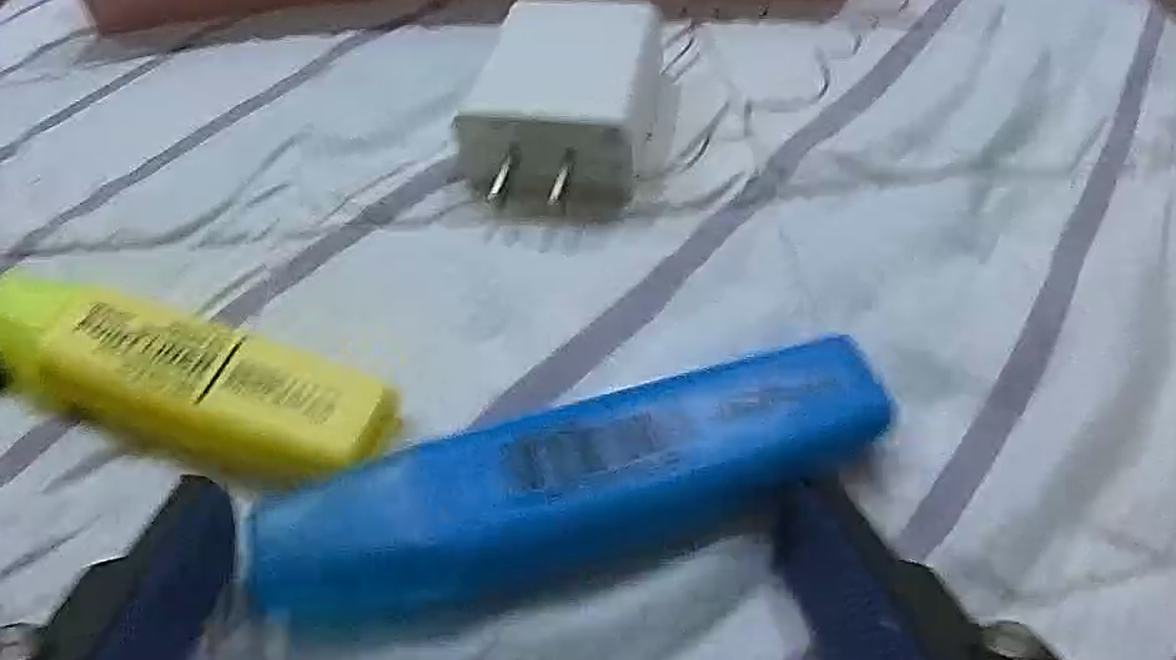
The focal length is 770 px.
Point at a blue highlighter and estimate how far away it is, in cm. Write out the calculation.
Pixel: (481, 515)
Edge pixels: (545, 412), (590, 570)
Apparent size = sqrt((590 - 545)^2 + (570 - 412)^2) = 164 px
True size ≈ 2.4 cm
Distance from the camera = focal length * true size / apparent size = 770 * 2.4 / 164 = 11.3 cm
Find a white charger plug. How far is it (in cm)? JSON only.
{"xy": [557, 115], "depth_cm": 15.5}
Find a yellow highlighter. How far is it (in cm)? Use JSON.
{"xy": [176, 381], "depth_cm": 12.8}
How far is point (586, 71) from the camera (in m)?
0.164
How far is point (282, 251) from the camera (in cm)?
16.4
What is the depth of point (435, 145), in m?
0.182
